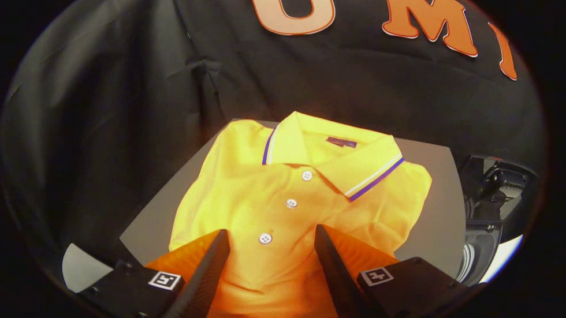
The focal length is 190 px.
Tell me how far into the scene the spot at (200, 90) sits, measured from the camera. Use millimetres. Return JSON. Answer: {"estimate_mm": 762}
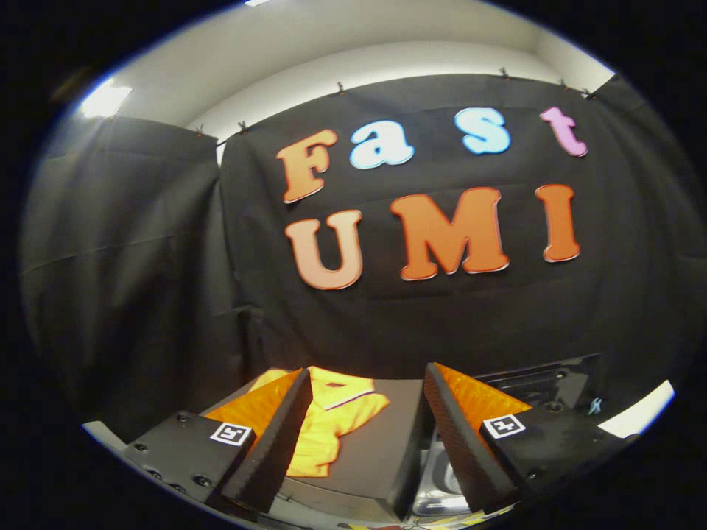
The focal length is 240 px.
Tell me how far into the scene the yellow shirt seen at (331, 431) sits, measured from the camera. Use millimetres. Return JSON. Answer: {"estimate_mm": 317}
